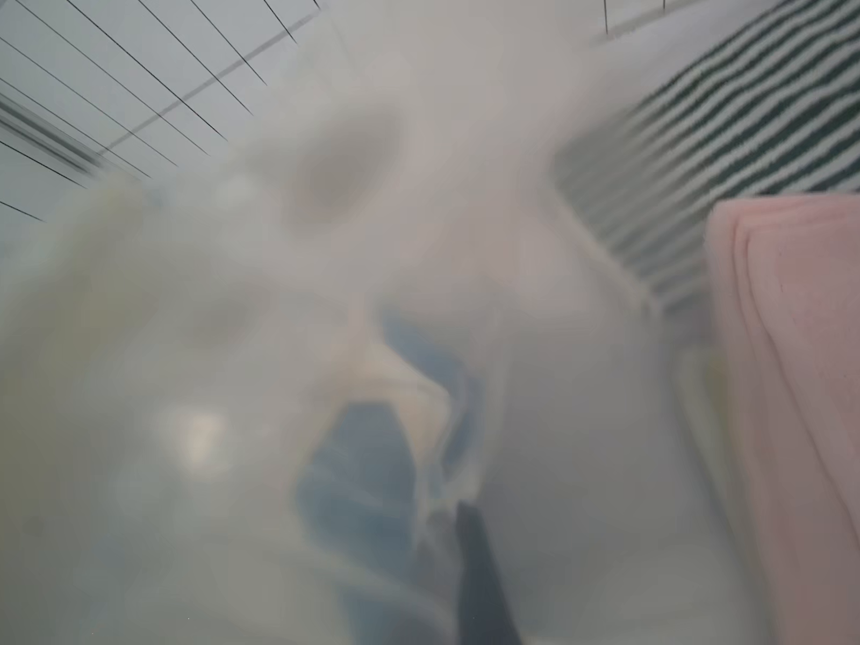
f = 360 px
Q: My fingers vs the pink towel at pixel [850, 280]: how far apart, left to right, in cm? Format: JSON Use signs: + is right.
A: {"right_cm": 20.7}
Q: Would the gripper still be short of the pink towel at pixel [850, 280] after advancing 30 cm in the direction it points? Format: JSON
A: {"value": false}
